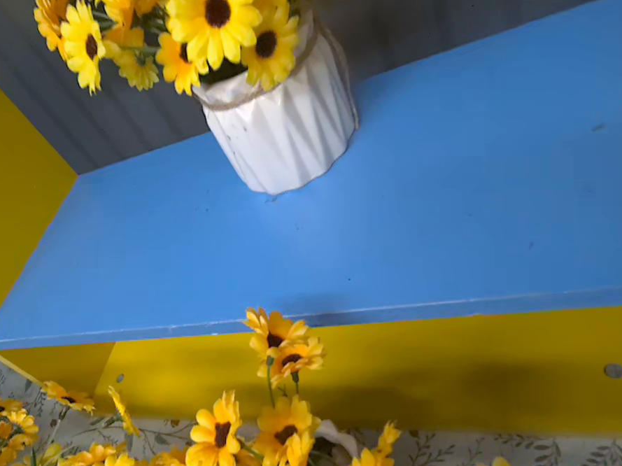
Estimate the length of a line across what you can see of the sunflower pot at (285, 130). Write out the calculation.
Real size ~ 9.3 cm
Edges: (225, 154), (347, 68)
Size in pixels = sqrt((347 - 225)**2 + (154 - 68)**2) = 149 px
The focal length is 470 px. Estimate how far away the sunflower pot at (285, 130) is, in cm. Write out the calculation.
Distance from the camera = focal length * real size / size in pixels = 470 * 9.3 / 149 = 29.3 cm
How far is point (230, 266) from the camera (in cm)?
31.2
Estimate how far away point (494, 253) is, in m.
0.23
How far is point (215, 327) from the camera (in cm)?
29.1
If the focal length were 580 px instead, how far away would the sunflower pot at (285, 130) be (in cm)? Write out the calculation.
Distance from the camera = focal length * real size / size in pixels = 580 * 9.3 / 149 = 36.2 cm
